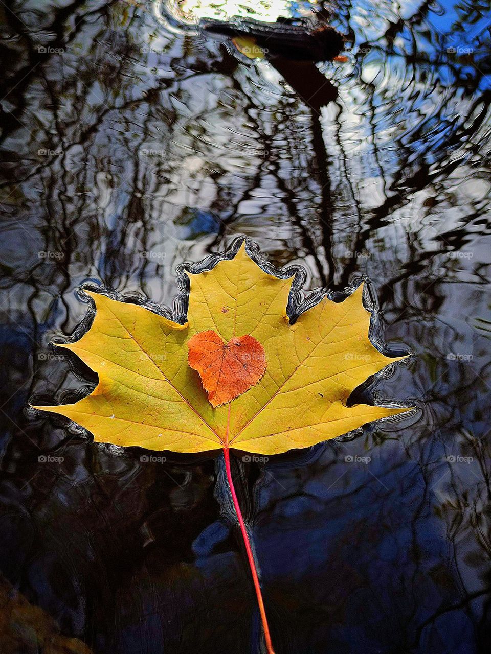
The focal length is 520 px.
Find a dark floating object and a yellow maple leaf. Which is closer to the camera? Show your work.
Dark floating object: at (283, 36), depth: about 30.2 cm
Yellow maple leaf: at (261, 413), depth: about 21.4 cm
Compare the depths: 21.4 < 30.2
Answer: yellow maple leaf
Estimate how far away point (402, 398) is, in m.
0.240
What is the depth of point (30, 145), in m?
0.277
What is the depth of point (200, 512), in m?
0.224
